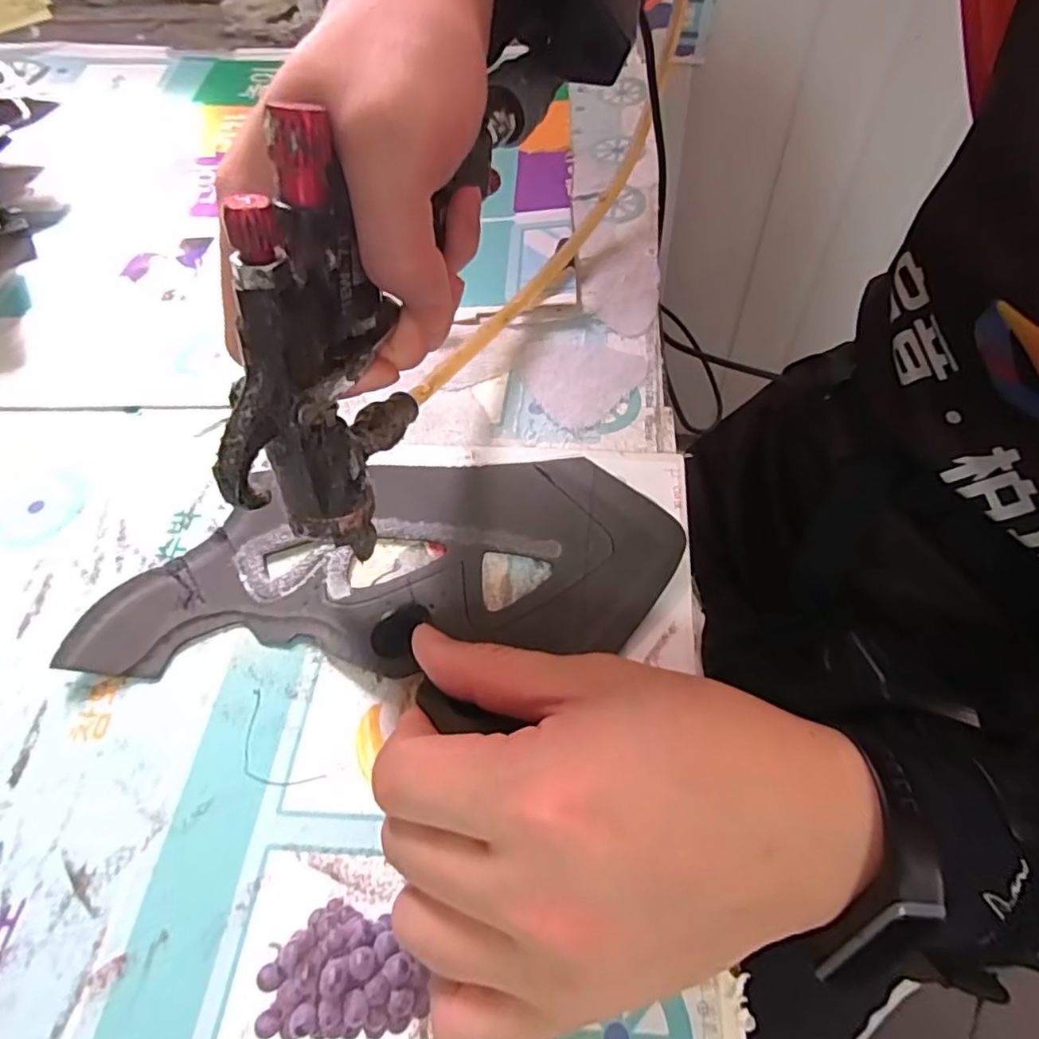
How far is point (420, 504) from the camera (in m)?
0.250
